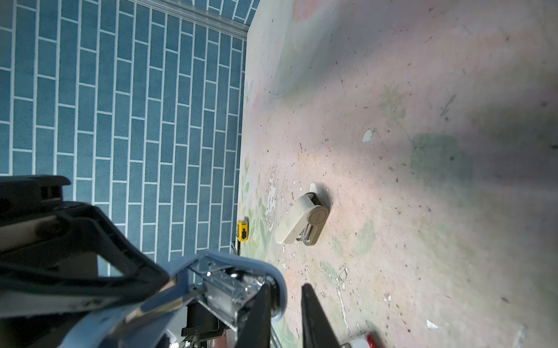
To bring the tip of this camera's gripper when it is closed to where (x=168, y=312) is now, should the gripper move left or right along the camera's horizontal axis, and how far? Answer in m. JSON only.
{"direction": "left", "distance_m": 0.049}

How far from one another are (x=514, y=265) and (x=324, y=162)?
0.544 ft

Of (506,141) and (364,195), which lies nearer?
(506,141)

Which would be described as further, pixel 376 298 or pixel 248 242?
pixel 248 242

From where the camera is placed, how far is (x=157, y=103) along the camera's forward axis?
2.060 feet

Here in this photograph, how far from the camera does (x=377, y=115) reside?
0.170 metres

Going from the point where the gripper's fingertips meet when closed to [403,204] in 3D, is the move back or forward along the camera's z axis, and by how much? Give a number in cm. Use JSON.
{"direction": "forward", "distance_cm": 5.1}

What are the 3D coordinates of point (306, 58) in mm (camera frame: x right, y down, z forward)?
(34, -171, 289)

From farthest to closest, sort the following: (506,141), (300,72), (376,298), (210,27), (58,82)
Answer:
(210,27), (58,82), (300,72), (376,298), (506,141)

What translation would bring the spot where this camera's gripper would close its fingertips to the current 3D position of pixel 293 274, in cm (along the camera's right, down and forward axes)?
(1.6, 7.9, 20.0)

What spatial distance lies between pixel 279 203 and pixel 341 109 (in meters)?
0.192

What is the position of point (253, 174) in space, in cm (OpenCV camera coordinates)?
(-8.0, -1.7, 52.1)

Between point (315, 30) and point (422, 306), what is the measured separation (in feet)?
1.024

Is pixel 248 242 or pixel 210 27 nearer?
pixel 248 242

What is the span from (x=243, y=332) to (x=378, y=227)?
13.5 cm

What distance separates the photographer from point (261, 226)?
0.445 m

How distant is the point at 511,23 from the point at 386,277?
16.0cm

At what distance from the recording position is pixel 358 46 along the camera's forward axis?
0.195m

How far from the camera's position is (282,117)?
362 millimetres

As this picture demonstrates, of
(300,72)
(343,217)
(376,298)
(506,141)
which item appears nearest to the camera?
(506,141)

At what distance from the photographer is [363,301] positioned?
175 mm

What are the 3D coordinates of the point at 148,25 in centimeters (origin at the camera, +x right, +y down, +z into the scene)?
(-41.7, -45.5, 60.7)

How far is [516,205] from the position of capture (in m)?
0.094

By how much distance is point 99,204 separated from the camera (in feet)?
1.924

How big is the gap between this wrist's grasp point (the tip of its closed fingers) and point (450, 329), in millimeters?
107

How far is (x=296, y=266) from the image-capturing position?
0.947 feet

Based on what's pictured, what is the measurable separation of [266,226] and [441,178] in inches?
13.14
